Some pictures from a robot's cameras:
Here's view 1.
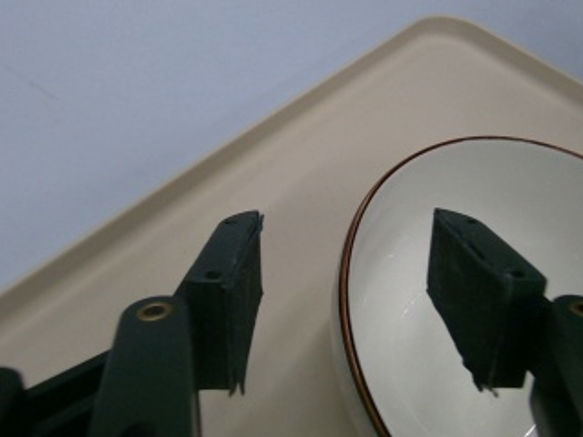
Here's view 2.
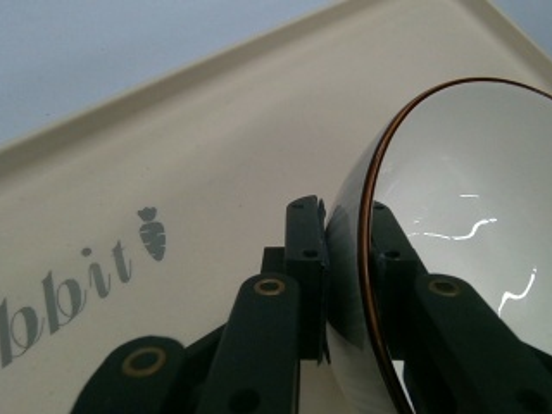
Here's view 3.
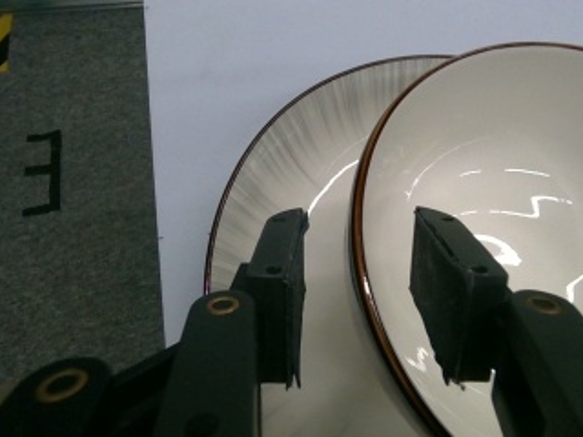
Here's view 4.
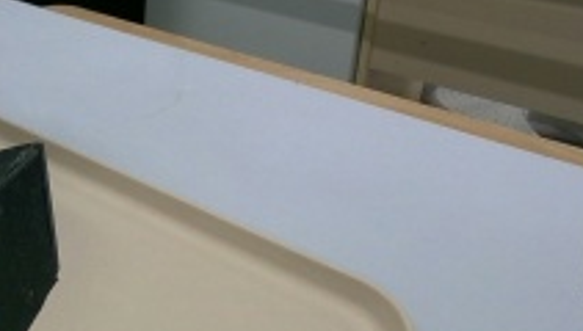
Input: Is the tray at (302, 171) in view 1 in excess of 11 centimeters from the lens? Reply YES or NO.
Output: YES.
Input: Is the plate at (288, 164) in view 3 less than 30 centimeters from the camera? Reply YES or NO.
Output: YES.
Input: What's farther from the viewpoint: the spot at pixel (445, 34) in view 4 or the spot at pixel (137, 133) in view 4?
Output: spot at pixel (445, 34) in view 4
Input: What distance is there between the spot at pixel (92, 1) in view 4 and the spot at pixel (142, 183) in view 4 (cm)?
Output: 106.9
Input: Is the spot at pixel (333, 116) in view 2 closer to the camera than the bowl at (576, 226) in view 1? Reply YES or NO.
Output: NO.
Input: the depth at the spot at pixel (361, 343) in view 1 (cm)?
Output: 15.2
